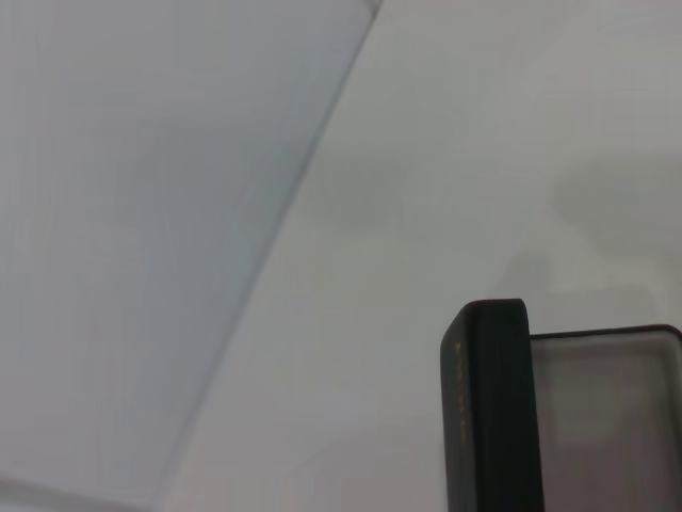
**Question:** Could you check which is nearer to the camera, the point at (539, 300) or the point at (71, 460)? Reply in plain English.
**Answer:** Going with the point at (539, 300).

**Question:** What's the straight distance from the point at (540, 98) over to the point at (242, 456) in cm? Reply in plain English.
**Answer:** Around 29.6cm.

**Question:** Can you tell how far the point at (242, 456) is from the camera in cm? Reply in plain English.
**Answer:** Depth: 41.3cm.

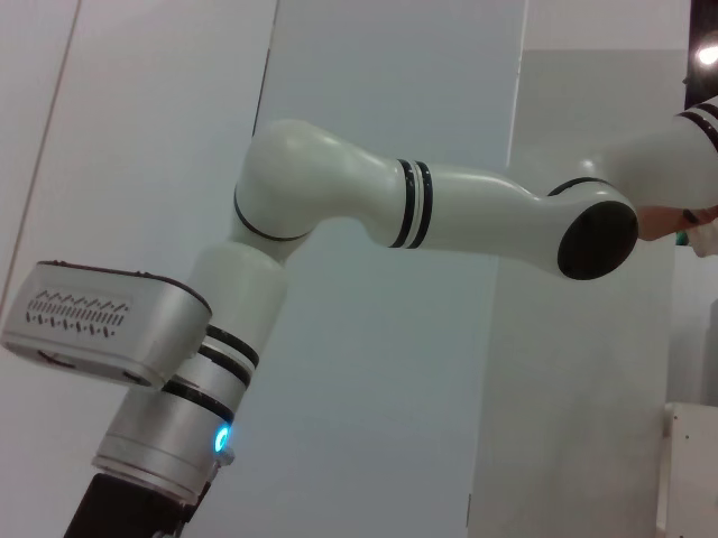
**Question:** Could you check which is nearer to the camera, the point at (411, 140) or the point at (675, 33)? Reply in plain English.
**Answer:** Going with the point at (411, 140).

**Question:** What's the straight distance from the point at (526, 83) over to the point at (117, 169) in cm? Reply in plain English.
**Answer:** Around 142.1cm.

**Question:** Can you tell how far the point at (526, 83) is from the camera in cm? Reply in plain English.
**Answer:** Depth: 189.5cm.

